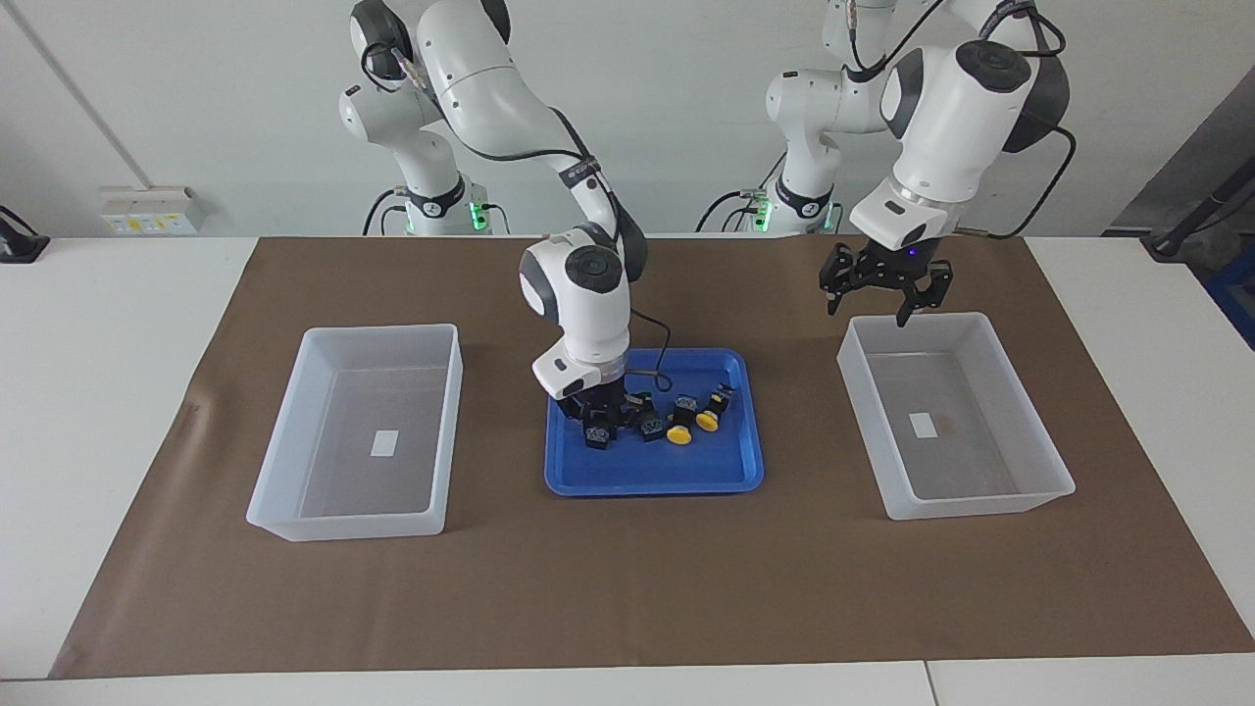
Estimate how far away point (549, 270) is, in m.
0.75
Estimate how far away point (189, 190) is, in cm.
185.2
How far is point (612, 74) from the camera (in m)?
1.62
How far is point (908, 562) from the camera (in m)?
0.87
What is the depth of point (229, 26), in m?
1.47
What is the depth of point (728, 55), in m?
1.60
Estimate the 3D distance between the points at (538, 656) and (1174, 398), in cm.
114.5
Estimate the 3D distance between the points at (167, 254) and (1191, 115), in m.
2.72
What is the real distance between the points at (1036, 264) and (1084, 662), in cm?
76.4
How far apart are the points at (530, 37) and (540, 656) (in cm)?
142.1
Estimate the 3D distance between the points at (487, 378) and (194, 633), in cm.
52.4
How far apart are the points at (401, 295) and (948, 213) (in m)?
0.92
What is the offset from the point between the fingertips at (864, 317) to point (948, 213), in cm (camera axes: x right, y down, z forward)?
1.6, -9.7, -18.3
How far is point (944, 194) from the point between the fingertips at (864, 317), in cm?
22.7
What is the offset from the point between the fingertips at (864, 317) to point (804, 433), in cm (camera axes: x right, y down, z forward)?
-2.9, 18.1, 17.6
